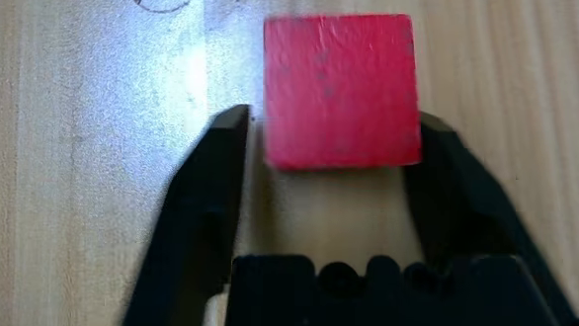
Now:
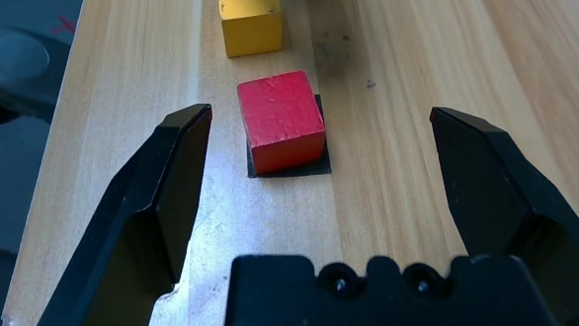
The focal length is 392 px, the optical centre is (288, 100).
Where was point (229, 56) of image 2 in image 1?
out of view
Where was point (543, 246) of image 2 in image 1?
on the gripper
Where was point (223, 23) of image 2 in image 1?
out of view
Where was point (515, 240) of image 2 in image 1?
on the gripper
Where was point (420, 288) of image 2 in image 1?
on the gripper
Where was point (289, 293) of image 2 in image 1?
on the gripper
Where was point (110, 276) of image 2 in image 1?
on the gripper
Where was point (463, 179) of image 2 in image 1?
on the gripper
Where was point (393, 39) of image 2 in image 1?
out of view
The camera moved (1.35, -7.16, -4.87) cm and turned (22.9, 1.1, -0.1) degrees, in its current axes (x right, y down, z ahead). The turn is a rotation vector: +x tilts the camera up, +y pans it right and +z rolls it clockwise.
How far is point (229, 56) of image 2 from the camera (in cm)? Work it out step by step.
Match in image 1: out of view, so can't triangulate
Estimated depth ≈ 26.4 cm
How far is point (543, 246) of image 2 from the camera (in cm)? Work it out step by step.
Match in image 1: it moves with the camera, so can't triangulate
Estimated depth ≈ 8.1 cm
